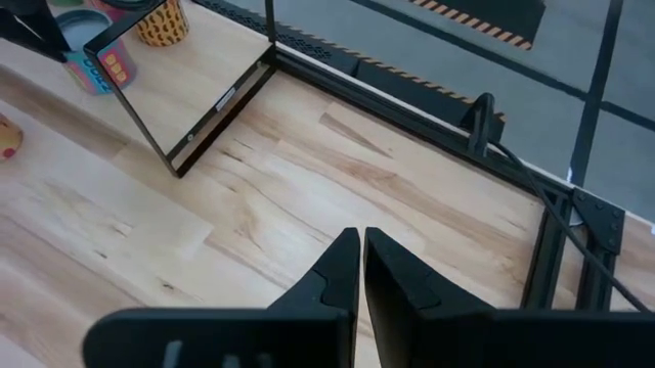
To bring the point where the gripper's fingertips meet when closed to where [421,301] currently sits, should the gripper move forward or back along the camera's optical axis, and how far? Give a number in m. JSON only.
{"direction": "back", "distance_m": 0.048}

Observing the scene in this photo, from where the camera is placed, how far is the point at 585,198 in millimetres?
390

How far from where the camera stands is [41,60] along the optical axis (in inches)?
14.75

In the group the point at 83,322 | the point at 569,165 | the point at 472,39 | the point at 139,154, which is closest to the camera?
the point at 83,322

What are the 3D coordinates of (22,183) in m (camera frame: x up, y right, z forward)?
(0.001, -0.340, 0.356)

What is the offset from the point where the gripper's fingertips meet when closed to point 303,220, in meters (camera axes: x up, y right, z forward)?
(-0.021, -0.045, 0.260)

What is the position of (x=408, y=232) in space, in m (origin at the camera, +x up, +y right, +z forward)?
(-0.055, 0.085, 0.375)

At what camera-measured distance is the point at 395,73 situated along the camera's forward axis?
162.9 centimetres

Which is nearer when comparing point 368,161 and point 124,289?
point 124,289

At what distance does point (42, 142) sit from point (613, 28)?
2783 millimetres

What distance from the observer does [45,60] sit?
375 millimetres

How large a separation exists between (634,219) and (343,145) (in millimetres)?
372

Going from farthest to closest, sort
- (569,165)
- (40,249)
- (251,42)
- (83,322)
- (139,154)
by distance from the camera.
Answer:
1. (569,165)
2. (251,42)
3. (139,154)
4. (40,249)
5. (83,322)

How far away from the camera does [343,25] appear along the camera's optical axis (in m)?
1.796

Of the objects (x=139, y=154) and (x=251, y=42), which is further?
(x=251, y=42)

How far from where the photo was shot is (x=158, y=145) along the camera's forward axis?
12.46 inches

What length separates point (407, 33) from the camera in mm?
1812

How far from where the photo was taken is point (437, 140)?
42.1cm

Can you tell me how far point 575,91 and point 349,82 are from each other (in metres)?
1.831

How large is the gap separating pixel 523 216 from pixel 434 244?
0.123 m

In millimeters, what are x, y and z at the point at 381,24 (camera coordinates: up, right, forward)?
(889, 261, 1825)

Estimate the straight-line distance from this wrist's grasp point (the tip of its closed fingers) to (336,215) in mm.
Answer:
267

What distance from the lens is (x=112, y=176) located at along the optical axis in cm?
36.9

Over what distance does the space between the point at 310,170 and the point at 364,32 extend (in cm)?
161.5

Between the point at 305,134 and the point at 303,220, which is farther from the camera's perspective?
the point at 305,134

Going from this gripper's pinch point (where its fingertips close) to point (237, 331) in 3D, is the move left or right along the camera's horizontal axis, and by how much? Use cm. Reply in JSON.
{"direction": "left", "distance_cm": 2.0}

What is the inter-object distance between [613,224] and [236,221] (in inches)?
16.84
